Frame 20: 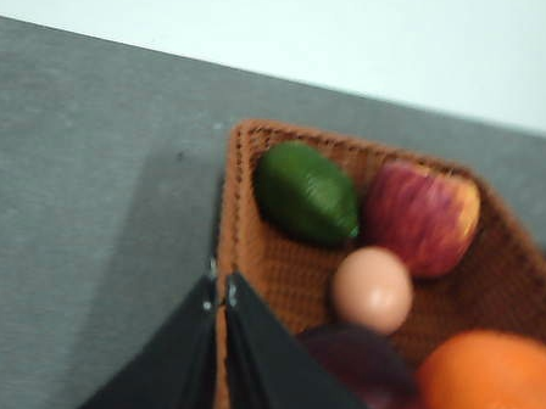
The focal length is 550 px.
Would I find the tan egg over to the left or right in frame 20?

right

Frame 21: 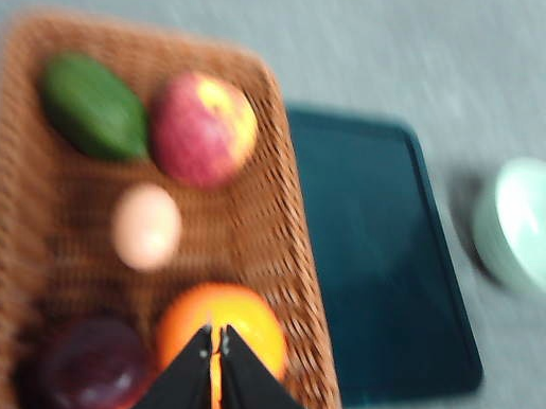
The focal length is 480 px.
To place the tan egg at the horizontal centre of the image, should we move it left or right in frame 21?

right

